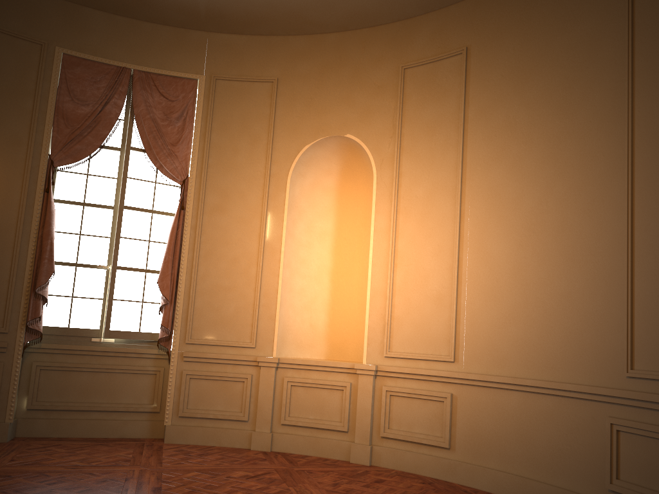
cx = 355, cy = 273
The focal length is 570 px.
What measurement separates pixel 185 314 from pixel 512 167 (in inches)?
134

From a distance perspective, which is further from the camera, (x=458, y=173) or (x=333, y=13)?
(x=333, y=13)

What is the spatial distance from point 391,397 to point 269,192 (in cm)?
240

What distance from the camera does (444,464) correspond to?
470 cm

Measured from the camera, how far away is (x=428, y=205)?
519 cm

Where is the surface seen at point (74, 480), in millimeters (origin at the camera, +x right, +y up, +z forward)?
(-1967, -1449, 3996)

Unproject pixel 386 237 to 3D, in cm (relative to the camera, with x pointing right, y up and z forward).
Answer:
(29, 34, 538)

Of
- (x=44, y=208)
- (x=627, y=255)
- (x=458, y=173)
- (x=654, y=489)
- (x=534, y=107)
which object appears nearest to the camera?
(x=654, y=489)

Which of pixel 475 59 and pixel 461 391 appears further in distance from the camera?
pixel 475 59

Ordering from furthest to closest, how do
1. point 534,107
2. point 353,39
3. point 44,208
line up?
point 353,39 → point 44,208 → point 534,107

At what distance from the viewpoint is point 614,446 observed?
11.7 ft

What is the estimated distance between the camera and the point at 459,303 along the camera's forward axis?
4853mm

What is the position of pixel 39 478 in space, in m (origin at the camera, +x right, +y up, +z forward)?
(-2.20, -1.43, 3.97)

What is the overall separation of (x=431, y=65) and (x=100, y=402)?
181 inches

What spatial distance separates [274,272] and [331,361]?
108 centimetres

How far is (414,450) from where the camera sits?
4.93 meters

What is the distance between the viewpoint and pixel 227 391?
18.4ft

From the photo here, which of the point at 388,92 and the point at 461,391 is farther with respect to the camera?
the point at 388,92

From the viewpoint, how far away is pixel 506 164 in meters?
4.69

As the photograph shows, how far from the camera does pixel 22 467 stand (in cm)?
426

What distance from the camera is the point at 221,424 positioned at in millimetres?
5581

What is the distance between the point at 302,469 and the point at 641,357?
2.77 meters

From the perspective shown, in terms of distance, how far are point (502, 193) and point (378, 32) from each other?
89.6 inches
